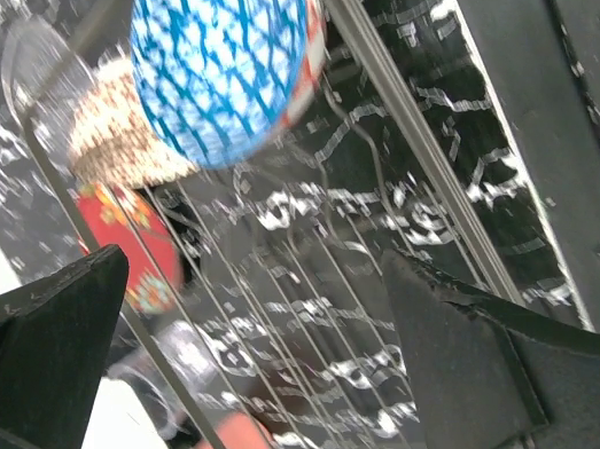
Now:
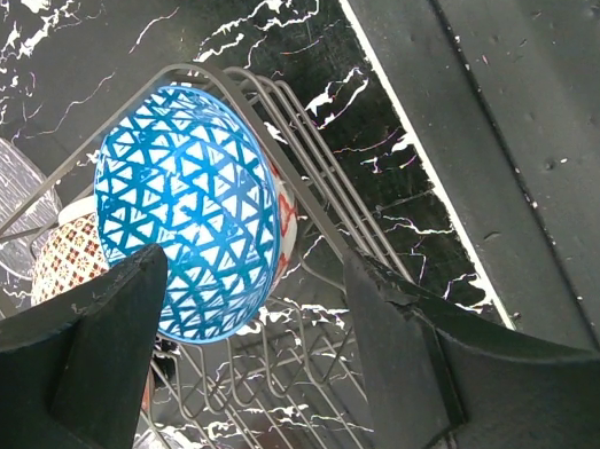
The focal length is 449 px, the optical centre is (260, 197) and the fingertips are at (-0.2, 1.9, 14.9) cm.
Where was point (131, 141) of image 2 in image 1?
out of view
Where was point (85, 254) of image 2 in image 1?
[122, 103]
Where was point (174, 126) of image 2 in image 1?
out of view
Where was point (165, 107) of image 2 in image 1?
out of view
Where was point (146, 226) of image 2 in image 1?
[179, 72]
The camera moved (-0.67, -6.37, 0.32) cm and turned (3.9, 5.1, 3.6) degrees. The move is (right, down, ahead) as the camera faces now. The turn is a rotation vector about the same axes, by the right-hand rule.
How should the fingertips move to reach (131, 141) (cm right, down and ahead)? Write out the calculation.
In image 1: out of view, so can't triangulate
Depth: about 21.6 cm
Right of the camera = (x - centre x) * depth / focal length = (131 - 260) * 21.6 / 449 = -6.2 cm
Down from the camera = (y - centre y) * depth / focal length = (141 - 197) * 21.6 / 449 = -2.7 cm
Offset = (right, down, depth) - fingertips = (-6.2, -2.7, 21.6) - (-0.2, 1.9, 14.9) = (-6.0, -4.6, 6.7) cm
Would the fingertips close on that exact spot? no
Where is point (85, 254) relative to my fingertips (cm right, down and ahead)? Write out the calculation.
In image 1: (122, 103)
Lens distortion: small
With the camera's turn undone = (122, 103) rotated by (-3.9, -5.1, -3.6) degrees = (74, 142)
Parallax in y = 142 - 254 = -112 px
Pixels from centre = 142 - 197 = -55 px
Depth = (focal length * move down - pixels from centre * move ahead) / parallax = (449 * (-6.37) - (-55) * 0.32) / (-112) = (-2860.13 - (-17.6)) / (-112) = -2842.53 / (-112) = 25.4 cm
Right of the camera = (x - centre x) * depth / focal length = (85 - 260) * 25.4 / 449 = -9.9 cm
Down from the camera = (y - centre y) * depth / focal length = (254 - 197) * 25.4 / 449 = 3.2 cm
Offset = (right, down, depth) - fingertips = (-9.9, 3.2, 25.4) - (-0.2, 1.9, 14.9) = (-9.7, 1.3, 10.5) cm
Would the fingertips close on that exact spot? no
